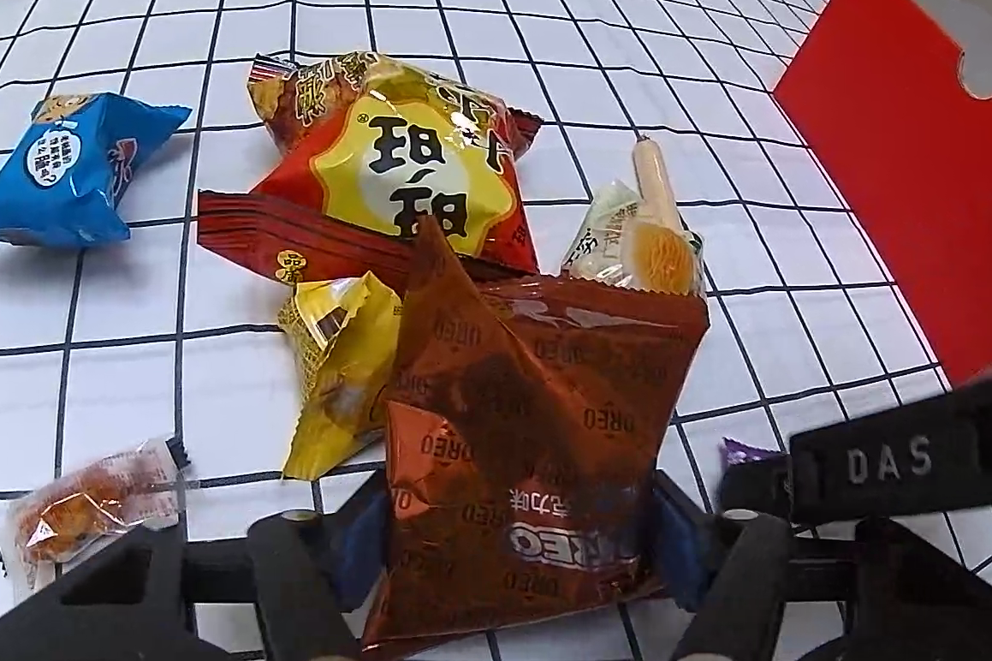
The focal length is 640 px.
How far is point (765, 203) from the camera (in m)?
0.279
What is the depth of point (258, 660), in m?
0.131
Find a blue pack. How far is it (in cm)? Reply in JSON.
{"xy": [67, 175], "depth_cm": 14.7}
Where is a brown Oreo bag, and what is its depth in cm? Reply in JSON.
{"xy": [533, 395], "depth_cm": 12.6}
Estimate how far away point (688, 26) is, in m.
0.361
